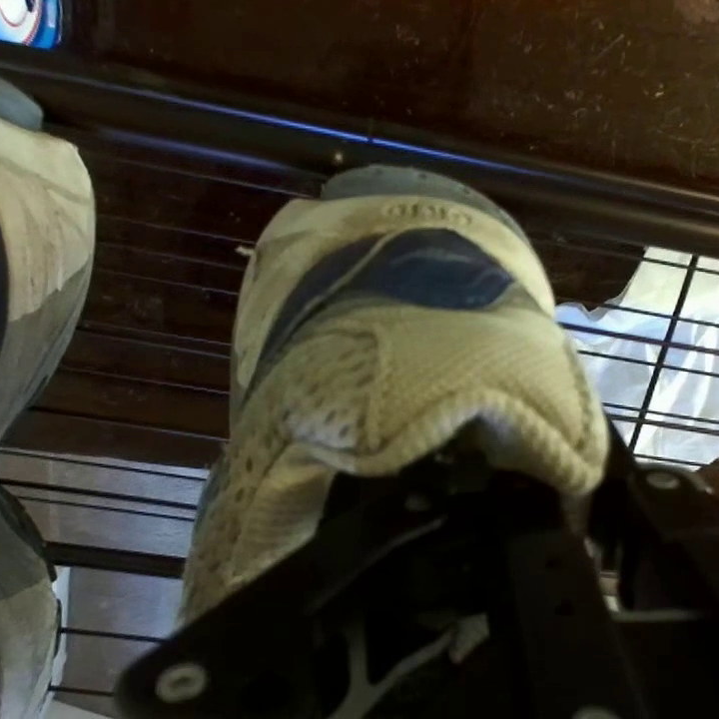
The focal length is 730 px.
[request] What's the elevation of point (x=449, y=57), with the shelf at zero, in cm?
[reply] 0.0 centimetres
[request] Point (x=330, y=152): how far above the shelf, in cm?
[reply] 32.0 centimetres
